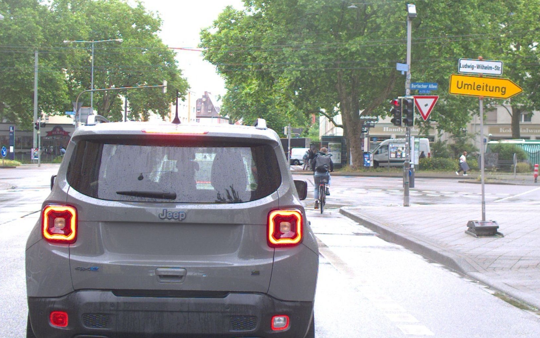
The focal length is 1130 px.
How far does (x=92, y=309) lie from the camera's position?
252 inches

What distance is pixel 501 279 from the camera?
45.5ft

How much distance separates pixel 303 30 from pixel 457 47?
415 inches

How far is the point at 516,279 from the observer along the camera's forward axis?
13653mm

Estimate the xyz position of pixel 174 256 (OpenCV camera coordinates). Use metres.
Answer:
(-0.55, 0.50, 6.47)

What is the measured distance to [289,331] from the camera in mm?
6474

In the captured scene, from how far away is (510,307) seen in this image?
11.4 meters

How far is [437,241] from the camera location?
1869 centimetres

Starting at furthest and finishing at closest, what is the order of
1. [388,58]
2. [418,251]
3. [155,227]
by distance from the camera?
[388,58] → [418,251] → [155,227]

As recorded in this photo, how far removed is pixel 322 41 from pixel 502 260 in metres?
58.4

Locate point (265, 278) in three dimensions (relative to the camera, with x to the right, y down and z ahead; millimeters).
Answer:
(-28, 622, 6489)

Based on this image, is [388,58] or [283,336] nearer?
[283,336]

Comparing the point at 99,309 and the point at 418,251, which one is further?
the point at 418,251

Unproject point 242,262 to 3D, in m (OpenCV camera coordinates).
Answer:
(-0.15, 0.52, 6.24)

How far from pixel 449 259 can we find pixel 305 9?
60358 millimetres

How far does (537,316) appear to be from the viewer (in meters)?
10.9

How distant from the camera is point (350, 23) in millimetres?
79620

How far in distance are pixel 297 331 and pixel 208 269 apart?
65 cm

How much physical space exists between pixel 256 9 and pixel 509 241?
6136cm

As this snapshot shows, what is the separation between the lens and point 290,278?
21.5 feet

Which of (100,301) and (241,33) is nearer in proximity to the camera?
(100,301)

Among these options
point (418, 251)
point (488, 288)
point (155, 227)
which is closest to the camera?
point (155, 227)

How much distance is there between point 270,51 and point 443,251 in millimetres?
59100
